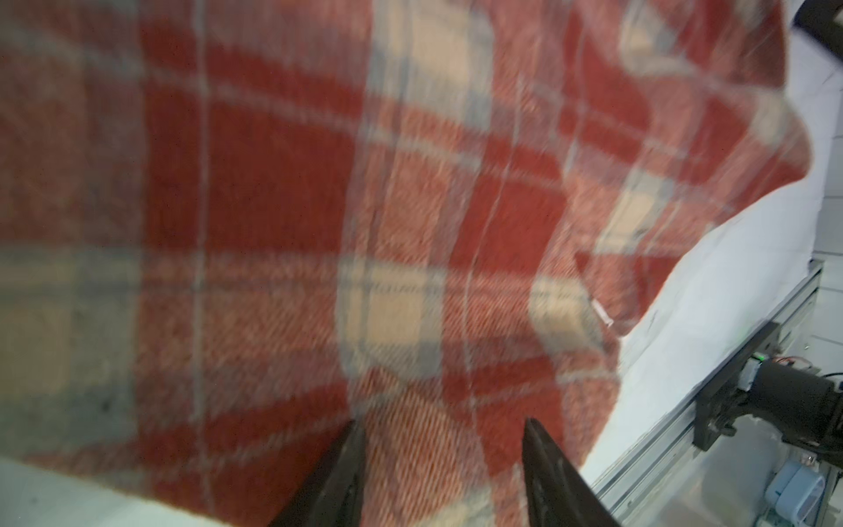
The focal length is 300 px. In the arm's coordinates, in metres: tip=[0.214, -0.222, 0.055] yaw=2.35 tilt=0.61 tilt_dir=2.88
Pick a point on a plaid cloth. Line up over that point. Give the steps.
Plaid cloth: at (329, 205)
Where the gripper would land: (416, 411)
Gap right in the image ≈ -0.023 m
Gap up in the image ≈ 0.068 m
Image right, in the arm's axes = (cos(yaw), sin(yaw)) = (cos(2.35), sin(2.35)) = (-0.703, 0.711)
Image up, in the arm's axes = (-sin(yaw), cos(yaw)) = (-0.711, -0.703)
Move = gap right × image right + gap up × image up = -0.023 × (-0.703, 0.711) + 0.068 × (-0.711, -0.703) = (-0.032, -0.064) m
New position = tip + move = (0.214, -0.222) + (-0.032, -0.064) = (0.182, -0.286) m
Length of the move = √((-0.032)² + (-0.064)²) = 0.072 m
Already lined up (within 0.02 m)? 0.072 ≥ 0.02, so no
